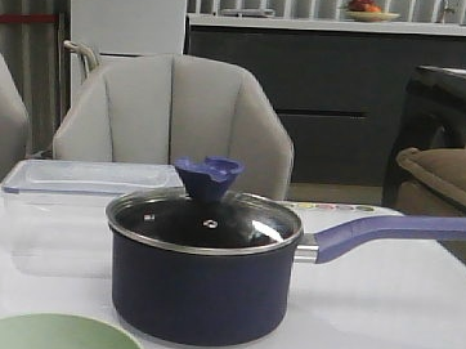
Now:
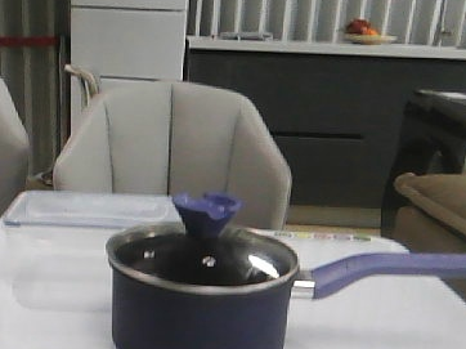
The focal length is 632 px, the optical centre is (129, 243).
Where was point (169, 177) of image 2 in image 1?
[170, 148]
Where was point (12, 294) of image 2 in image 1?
[11, 261]
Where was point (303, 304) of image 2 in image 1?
[305, 267]
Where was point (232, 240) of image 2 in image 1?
[234, 204]
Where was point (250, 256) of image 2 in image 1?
[252, 220]
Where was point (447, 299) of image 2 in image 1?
[450, 266]
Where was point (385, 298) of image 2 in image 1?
[388, 265]
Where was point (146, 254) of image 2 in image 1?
[146, 217]
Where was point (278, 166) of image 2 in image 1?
[280, 138]
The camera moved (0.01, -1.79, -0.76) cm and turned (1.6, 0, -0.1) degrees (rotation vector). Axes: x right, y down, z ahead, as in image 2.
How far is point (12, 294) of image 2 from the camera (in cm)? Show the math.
Same point in image 1: (11, 261)
Lens distortion: small
Corrected for the turn = (11, 261) rotated by (-1.6, 0, 0.1) degrees = (11, 278)
Shift in y = 278 − 294 = -16 px
Pixels from centre = 278 − 243 = 35 px
Depth = (focal length × move down − pixels from centre × move ahead) / shift = (632 × (-1.79) − 35 × (-0.76)) / (-16) = (-1131.28 − (-26.6)) / (-16) = -1104.68 / (-16) = 69.0 cm
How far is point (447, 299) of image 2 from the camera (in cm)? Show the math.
Same point in image 1: (450, 266)
Lens distortion: small
Corrected for the turn = (450, 266) rotated by (-1.6, 0, 0.1) degrees = (450, 284)
Shift in y = 284 − 299 = -15 px
Pixels from centre = 284 − 243 = 41 px
Depth = (focal length × move down − pixels from centre × move ahead) / shift = (632 × (-1.79) − 41 × (-0.76)) / (-15) = (-1131.28 − (-31.16)) / (-15) = -1100.12 / (-15) = 73.3 cm
